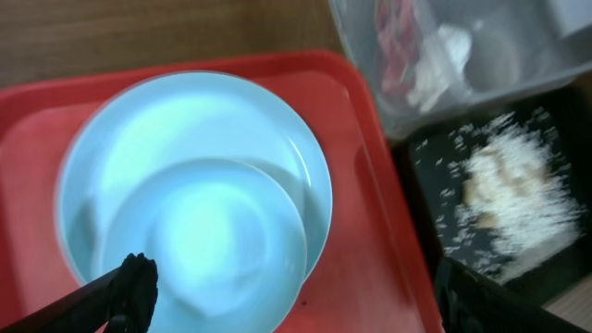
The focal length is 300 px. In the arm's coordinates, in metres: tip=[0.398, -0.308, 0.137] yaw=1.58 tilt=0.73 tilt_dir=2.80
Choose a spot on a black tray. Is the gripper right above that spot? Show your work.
Black tray: at (560, 280)
Where the gripper would land: (241, 250)
Gap right in the picture ≈ 0.313 m
Gap up in the picture ≈ -0.032 m
Picture right, in the arm's axes = (cos(yaw), sin(yaw)) = (cos(1.58), sin(1.58)) = (-0.009, 1.000)
Picture up, in the arm's axes = (-sin(yaw), cos(yaw)) = (-1.000, -0.009)
Move = gap right × picture right + gap up × picture up = 0.313 × (-0.009, 1.000) + (-0.032) × (-1.000, -0.009) = (0.029, 0.313) m
New position = tip + move = (0.398, -0.308) + (0.029, 0.313) = (0.427, 0.005) m
Distance to move = √(0.029² + 0.313²) = 0.314 m
Lined up (within 0.02 m)? 0.314 ≥ 0.02, so no
